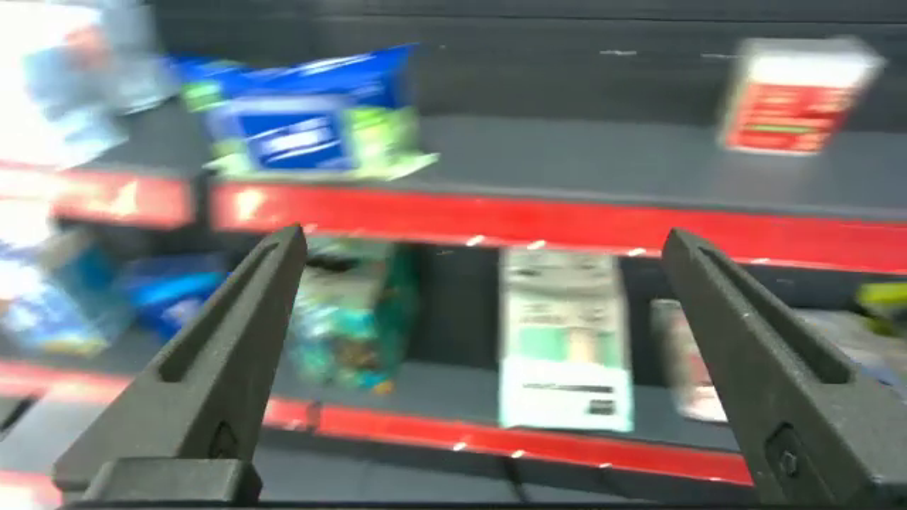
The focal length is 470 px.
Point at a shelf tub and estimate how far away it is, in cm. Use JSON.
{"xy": [790, 97], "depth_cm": 38.1}
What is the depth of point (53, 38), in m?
0.421
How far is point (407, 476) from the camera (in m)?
1.047
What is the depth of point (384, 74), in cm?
34.5
